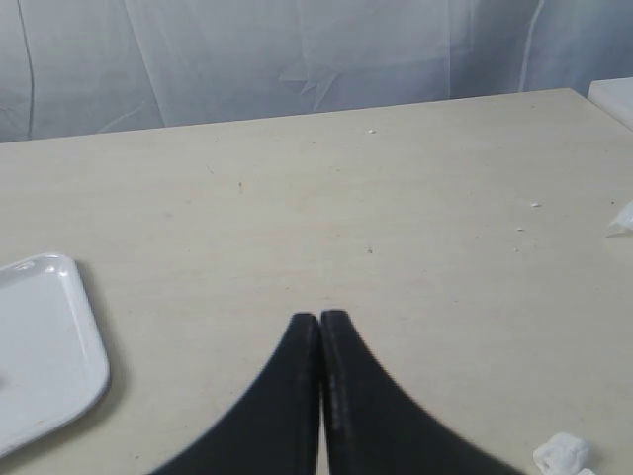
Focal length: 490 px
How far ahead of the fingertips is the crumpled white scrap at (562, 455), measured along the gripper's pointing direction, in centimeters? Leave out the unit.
8.9
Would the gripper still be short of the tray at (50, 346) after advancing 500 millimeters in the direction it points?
No.
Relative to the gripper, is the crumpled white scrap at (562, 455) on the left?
No.
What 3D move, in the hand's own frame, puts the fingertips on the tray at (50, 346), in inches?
left 7.4, down 5.4, forward 7.8
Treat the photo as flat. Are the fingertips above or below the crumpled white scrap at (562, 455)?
Above.
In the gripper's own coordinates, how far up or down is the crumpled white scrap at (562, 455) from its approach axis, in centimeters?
down 12.7
